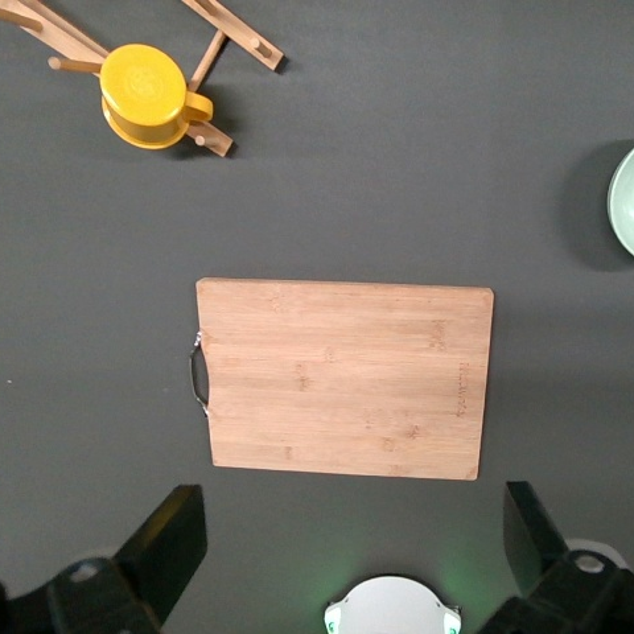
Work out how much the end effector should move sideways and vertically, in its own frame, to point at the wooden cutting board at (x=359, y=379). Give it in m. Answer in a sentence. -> The sideways and vertical offset from the gripper's axis to the wooden cutting board at (x=359, y=379) is 0.023 m to the left and 0.042 m down.
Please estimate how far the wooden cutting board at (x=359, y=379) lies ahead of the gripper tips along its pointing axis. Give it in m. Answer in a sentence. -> The fingertips would draw level with the wooden cutting board after a forward move of 0.429 m.
